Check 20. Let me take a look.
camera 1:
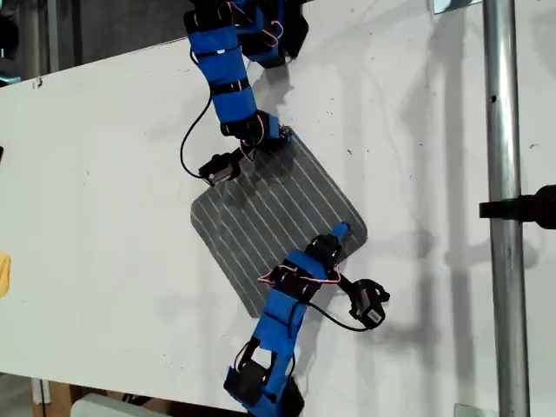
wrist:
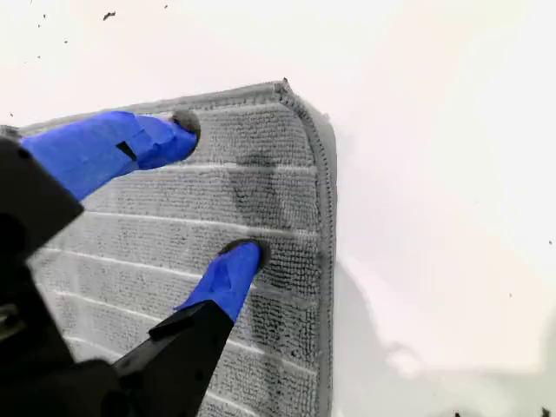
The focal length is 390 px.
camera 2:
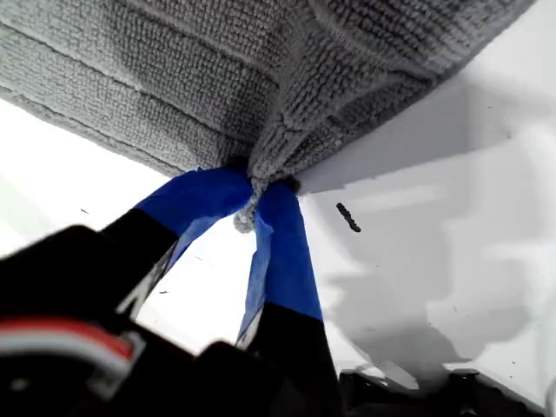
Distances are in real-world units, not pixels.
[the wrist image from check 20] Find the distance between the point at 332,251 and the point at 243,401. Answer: The point at 332,251 and the point at 243,401 sit about 3.0 in from each other.
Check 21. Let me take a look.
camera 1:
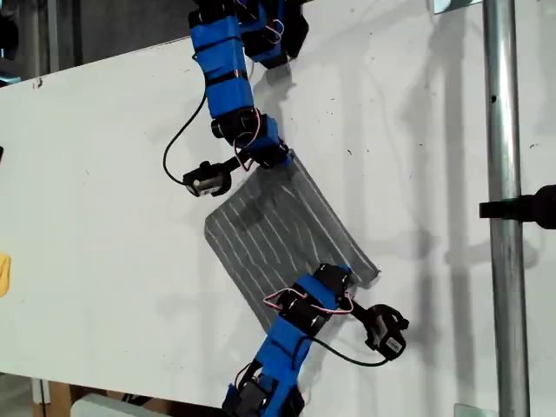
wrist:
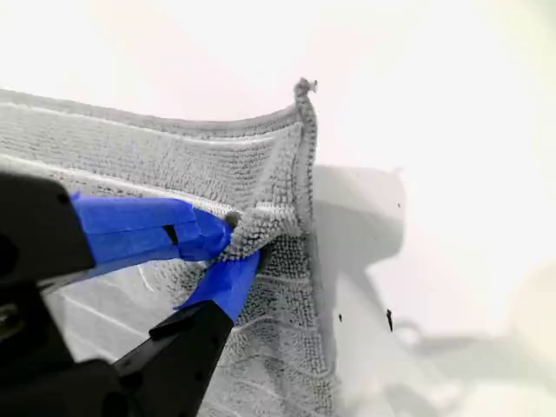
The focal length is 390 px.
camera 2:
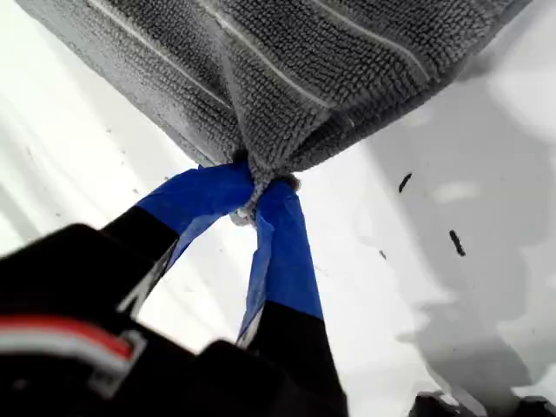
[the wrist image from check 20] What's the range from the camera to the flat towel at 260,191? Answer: The image puts the flat towel at 260,191 at a depth of 5.8 in.
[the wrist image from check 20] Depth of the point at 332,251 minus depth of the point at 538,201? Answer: The additional distance from the camera to the point at 332,251, beyond the point at 538,201, is 1.3 in.
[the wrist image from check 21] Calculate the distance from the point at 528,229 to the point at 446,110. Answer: The distance from the point at 528,229 to the point at 446,110 is 2.0 in.
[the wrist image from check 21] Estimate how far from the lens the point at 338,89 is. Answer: The distance from the camera to the point at 338,89 is 6.3 in.
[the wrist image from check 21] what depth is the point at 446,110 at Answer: The camera's distance to the point at 446,110 comes out to 5.5 in.
